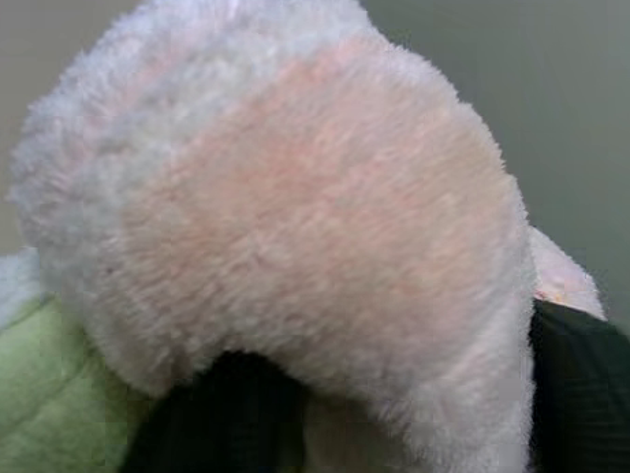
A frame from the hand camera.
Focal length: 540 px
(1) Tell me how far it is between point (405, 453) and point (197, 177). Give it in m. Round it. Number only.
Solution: 0.04
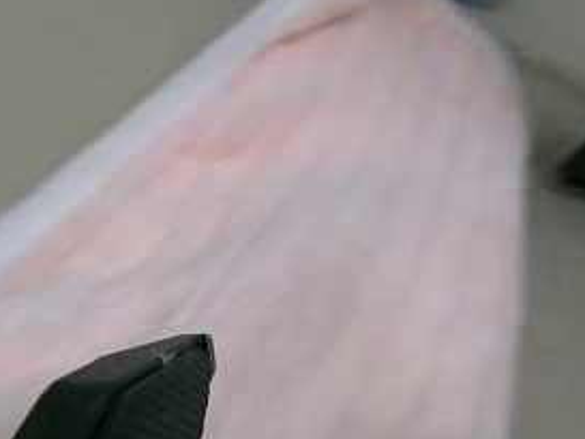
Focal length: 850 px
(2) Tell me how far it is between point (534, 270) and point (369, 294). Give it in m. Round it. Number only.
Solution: 0.07
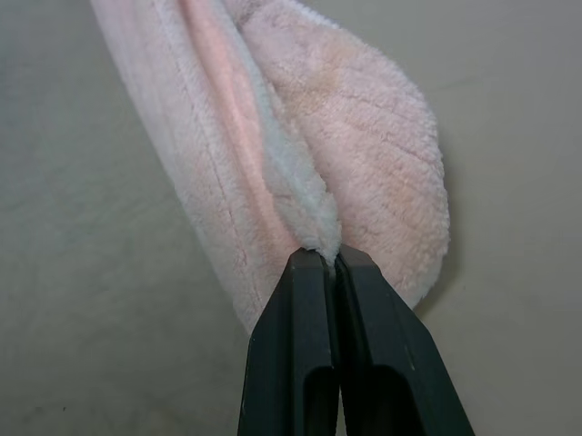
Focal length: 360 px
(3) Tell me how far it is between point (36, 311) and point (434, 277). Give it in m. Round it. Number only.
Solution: 0.15
